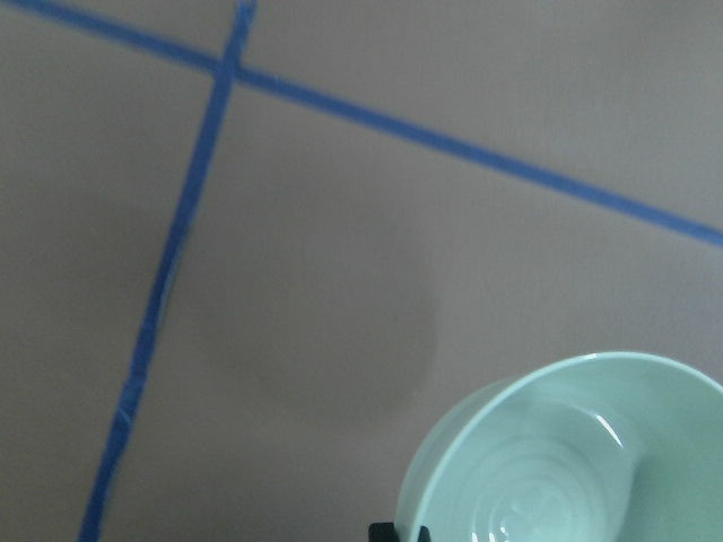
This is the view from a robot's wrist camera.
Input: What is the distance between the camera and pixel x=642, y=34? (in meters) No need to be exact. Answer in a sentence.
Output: Pixel x=642, y=34 has a depth from the camera of 0.32 m.
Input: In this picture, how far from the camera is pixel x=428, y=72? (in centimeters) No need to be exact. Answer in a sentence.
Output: The range from the camera to pixel x=428, y=72 is 30 cm.
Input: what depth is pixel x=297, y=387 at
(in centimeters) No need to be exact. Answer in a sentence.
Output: The z-distance from the camera to pixel x=297, y=387 is 27 cm.
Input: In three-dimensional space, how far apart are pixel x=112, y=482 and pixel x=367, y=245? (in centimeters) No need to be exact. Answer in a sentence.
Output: The real-world distance between pixel x=112, y=482 and pixel x=367, y=245 is approximately 17 cm.
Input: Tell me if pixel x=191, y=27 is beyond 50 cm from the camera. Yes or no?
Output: No.
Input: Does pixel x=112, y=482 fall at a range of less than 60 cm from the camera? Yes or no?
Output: Yes.
